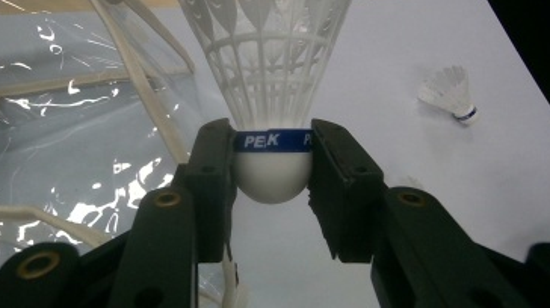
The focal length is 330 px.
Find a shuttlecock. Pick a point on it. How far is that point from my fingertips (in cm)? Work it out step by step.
Where the fingertips would meet: at (267, 148), depth: about 11.4 cm
Shuttlecock: at (444, 89), depth: about 43.9 cm
Forward = object depth - fingertip depth = 43.9 - 11.4 = 32.5 cm
Right of the fingertips: about 26.8 cm
Down from the fingertips: about -5.8 cm
Total distance = sqrt(forward^2 + right^2 + down^2) = sqrt(32.5^2 + 26.8^2 + (-5.8)^2) = 42.5 cm
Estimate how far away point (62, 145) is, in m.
0.33
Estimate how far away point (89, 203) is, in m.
0.32
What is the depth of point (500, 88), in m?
0.50
